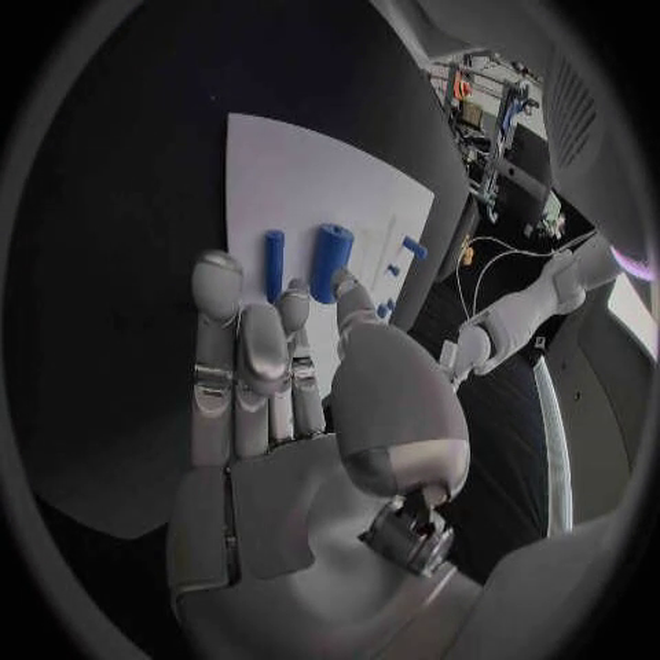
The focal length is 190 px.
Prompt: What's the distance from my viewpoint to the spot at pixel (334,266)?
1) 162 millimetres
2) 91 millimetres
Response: 1)

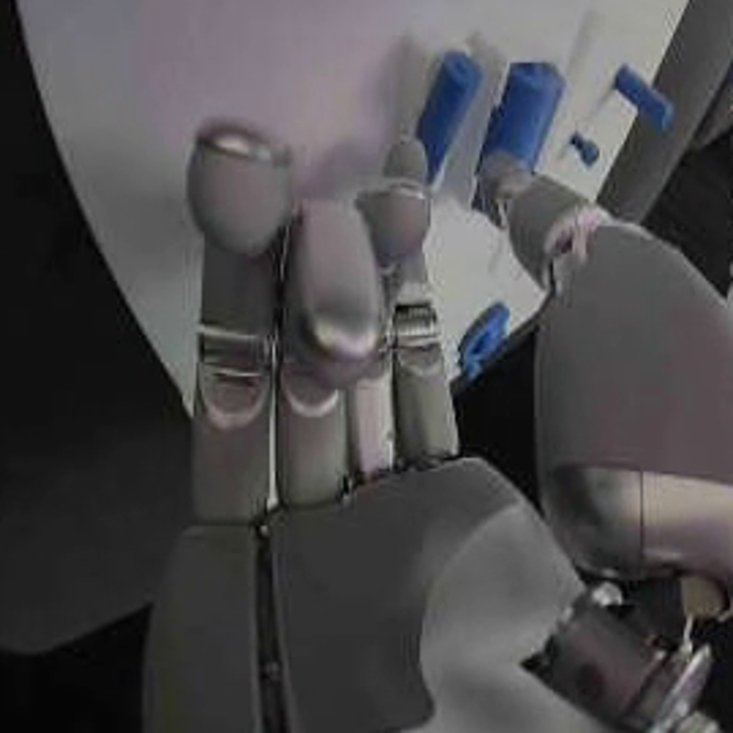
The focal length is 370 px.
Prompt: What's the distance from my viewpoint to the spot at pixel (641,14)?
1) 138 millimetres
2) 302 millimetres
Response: 1)

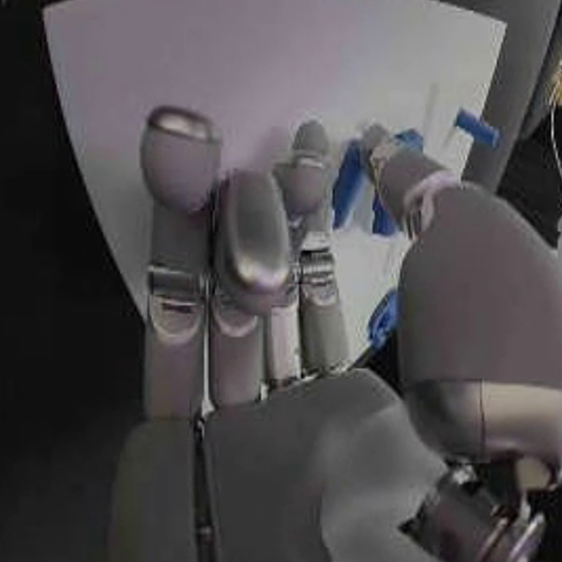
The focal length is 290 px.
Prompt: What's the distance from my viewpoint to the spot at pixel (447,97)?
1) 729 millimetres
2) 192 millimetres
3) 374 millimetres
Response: 2)

